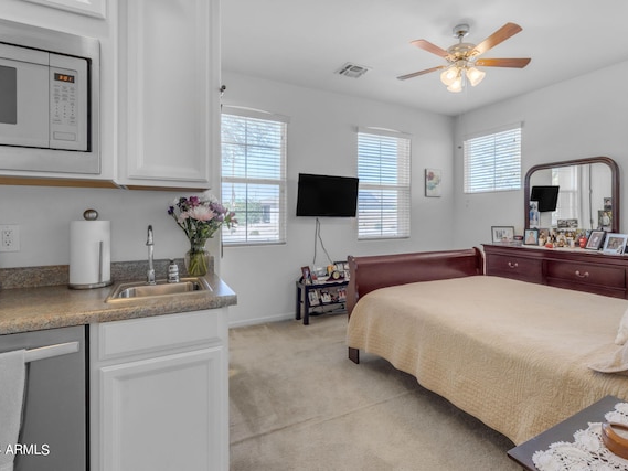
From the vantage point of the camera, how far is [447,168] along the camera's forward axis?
536cm

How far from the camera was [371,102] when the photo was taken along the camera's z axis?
4.69 meters

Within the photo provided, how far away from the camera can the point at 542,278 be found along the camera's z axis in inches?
147

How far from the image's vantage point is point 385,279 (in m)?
3.02

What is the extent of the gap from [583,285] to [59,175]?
432 centimetres

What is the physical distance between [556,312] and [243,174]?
3.24m

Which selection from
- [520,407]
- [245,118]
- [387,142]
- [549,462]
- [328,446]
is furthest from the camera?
[387,142]

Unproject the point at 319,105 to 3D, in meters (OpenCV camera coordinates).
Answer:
(0.08, -1.66, 4.35)

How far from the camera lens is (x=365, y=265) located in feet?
9.51

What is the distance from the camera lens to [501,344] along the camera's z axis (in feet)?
5.69

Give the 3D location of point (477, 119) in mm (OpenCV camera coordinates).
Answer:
(2429, -1721, 4990)

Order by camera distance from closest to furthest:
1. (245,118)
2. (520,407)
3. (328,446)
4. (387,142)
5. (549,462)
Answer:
(549,462) < (520,407) < (328,446) < (245,118) < (387,142)

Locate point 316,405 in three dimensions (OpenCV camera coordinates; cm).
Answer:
(2, 115, 230)

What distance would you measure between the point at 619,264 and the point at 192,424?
3786 mm

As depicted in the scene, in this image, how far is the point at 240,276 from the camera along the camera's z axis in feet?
13.1

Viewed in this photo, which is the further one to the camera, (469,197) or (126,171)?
(469,197)

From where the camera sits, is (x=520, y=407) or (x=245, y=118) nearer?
(x=520, y=407)

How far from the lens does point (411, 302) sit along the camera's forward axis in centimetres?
247

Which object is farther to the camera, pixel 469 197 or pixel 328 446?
pixel 469 197

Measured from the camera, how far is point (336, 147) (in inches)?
175

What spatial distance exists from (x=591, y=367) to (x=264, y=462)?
159 centimetres

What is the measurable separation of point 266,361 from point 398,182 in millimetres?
3201

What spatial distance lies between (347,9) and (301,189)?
1.98 metres
